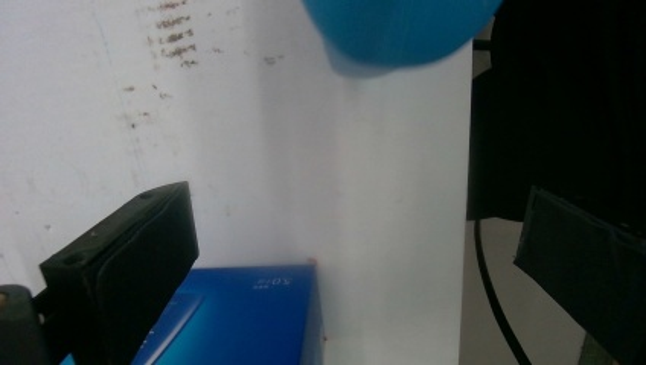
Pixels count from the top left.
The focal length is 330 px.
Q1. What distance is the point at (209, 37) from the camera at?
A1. 267 millimeters

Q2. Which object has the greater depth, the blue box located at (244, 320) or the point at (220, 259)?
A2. the point at (220, 259)

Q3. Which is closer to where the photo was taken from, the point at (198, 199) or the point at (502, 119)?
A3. the point at (198, 199)

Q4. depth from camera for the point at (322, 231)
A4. 315 millimeters

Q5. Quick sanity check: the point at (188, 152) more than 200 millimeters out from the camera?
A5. yep

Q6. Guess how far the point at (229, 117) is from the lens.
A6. 286 millimeters

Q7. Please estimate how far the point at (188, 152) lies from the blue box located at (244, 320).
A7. 153 millimeters

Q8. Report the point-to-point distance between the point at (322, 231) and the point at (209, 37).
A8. 195 millimeters

